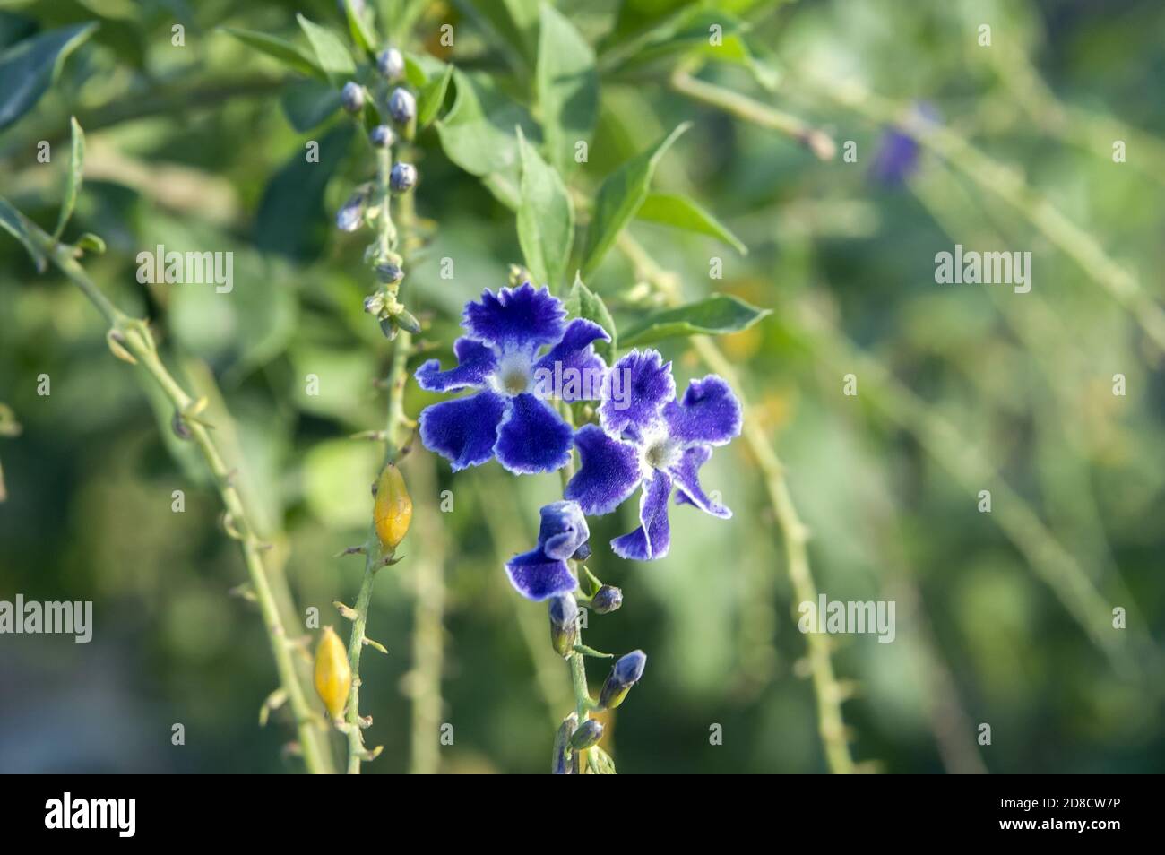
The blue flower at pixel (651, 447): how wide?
0.019 m
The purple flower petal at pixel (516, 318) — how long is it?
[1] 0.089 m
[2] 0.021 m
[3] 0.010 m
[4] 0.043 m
3
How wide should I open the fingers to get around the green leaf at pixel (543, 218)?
0.006 m
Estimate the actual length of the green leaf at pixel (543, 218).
0.017 m
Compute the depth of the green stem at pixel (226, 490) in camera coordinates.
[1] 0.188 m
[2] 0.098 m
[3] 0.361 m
1
